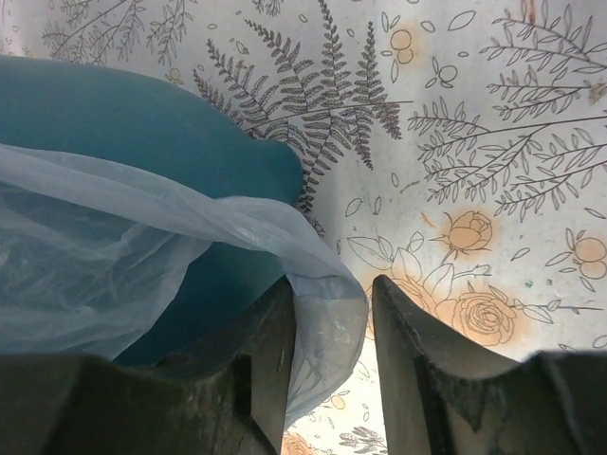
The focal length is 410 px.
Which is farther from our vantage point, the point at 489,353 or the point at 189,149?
the point at 189,149

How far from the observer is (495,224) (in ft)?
0.527

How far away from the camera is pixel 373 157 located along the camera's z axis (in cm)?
18.5

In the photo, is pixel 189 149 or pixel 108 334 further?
pixel 189 149

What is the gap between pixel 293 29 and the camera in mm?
191

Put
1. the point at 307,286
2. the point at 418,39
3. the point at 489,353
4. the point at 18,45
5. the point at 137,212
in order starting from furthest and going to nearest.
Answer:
1. the point at 18,45
2. the point at 418,39
3. the point at 307,286
4. the point at 137,212
5. the point at 489,353

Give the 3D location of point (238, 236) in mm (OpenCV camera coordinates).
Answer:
(-19, 3, 122)

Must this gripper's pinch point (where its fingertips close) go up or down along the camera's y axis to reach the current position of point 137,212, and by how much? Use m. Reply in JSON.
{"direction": "up", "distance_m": 0.024}

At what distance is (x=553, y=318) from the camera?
0.514 feet

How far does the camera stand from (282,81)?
202 millimetres

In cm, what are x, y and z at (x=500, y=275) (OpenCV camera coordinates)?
(8.2, 2.0, 16.5)

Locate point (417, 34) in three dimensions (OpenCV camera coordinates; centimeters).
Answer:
(4.5, -7.6, 15.9)

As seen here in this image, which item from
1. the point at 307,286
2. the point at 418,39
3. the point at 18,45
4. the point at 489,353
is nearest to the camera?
the point at 489,353

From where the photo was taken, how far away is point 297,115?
202 mm

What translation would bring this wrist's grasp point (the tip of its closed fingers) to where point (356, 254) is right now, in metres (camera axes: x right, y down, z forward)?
(0.015, -0.006, 0.055)

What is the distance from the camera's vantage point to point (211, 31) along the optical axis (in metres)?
0.219

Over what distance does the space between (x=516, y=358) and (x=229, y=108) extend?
189mm

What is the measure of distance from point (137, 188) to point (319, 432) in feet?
0.675

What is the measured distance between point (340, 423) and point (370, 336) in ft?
0.227

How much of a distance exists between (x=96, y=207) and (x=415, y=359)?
8.9 centimetres

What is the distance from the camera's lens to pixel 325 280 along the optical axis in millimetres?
137

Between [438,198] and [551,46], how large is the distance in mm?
68

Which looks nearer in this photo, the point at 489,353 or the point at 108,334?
the point at 489,353

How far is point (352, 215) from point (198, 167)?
0.260ft

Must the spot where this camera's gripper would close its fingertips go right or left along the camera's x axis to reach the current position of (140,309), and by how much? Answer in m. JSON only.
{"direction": "left", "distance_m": 0.059}

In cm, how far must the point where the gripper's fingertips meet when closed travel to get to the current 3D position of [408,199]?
5.7

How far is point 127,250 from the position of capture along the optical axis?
0.121 meters
